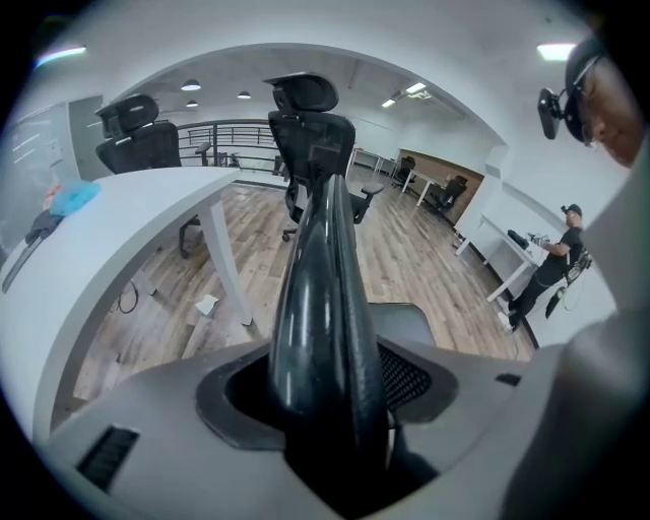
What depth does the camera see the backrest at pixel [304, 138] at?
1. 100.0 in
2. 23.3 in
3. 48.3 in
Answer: 2.
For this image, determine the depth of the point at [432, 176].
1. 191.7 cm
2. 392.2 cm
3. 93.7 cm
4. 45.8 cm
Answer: 2.
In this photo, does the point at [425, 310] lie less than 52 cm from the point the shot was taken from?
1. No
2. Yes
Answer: 1.
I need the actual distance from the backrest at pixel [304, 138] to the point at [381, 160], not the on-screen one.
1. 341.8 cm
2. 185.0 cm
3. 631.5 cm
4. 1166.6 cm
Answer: 3.
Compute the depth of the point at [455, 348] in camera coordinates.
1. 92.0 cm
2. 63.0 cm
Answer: 1.
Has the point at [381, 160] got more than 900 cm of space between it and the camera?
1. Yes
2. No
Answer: 2.
